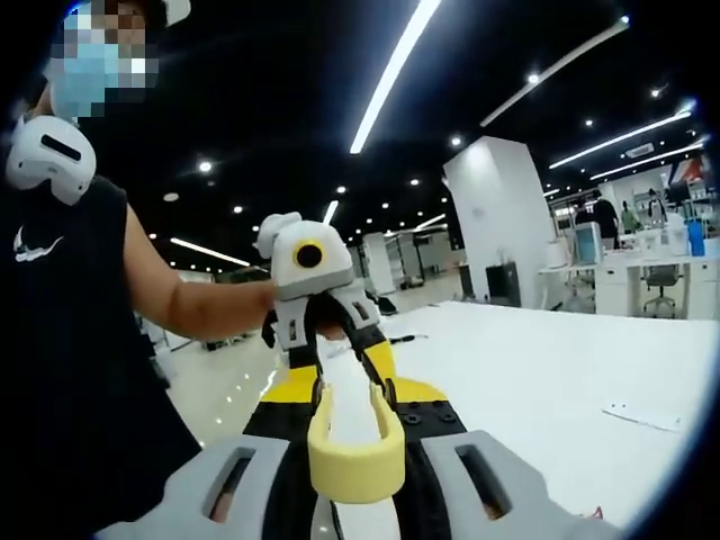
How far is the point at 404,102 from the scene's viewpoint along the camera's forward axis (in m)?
2.072

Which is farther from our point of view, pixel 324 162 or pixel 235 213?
pixel 235 213

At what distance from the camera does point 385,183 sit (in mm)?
4058

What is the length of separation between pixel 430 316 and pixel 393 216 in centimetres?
391.3

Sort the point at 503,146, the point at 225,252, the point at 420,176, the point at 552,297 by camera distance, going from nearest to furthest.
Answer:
the point at 552,297 < the point at 503,146 < the point at 420,176 < the point at 225,252

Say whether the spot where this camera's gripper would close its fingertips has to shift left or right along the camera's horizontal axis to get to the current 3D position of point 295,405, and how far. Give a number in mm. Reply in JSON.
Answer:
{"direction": "left", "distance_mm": 34}

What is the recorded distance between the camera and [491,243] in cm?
275.6

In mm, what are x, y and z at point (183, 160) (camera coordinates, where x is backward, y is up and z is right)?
(-2117, 1414, -2112)

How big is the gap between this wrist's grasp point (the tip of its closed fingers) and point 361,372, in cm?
87.9

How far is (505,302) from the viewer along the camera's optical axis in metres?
2.441

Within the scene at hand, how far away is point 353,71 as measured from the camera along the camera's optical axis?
1.565m

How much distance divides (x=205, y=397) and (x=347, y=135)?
3.847 m

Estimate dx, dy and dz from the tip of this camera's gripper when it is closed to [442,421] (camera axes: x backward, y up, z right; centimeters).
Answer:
(6.2, 0.6, 1.8)

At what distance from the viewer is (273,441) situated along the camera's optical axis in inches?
2.16

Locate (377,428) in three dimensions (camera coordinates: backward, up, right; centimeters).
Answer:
(-53.4, -40.5, 5.8)

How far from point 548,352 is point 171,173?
3.854 metres

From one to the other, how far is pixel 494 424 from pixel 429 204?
4.927 m

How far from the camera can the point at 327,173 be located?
3.431 m

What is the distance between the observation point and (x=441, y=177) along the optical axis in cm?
390.7

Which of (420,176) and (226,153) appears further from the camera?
(420,176)

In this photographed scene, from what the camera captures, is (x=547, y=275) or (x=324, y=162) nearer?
(x=547, y=275)

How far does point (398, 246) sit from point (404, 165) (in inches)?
84.36

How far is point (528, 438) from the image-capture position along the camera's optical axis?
31.0 cm

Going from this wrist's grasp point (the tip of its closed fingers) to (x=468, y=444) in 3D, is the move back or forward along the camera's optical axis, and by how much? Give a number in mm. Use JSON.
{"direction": "back", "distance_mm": 79}

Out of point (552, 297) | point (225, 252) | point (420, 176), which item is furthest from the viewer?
point (225, 252)

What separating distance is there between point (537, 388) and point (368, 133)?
2.514 metres

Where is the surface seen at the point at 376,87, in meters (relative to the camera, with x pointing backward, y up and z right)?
(-1.466, 1.504, 0.168)
